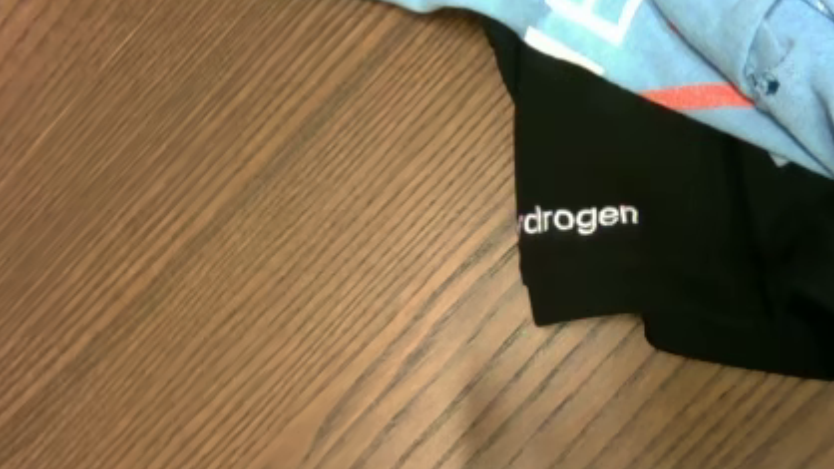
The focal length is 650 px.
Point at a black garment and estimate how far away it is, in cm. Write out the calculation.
Pixel: (711, 254)
Opposite edges: (645, 330), (735, 139)
Span in pixels = √((735 - 645)² + (330 - 139)²) = 211 px
True span ≈ 7.0 cm
Depth = focal length · true span / span in pixels = 650 · 7.0 / 211 = 21.6 cm
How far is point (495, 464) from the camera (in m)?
0.23
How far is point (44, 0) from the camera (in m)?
0.28
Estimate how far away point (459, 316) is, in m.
0.24
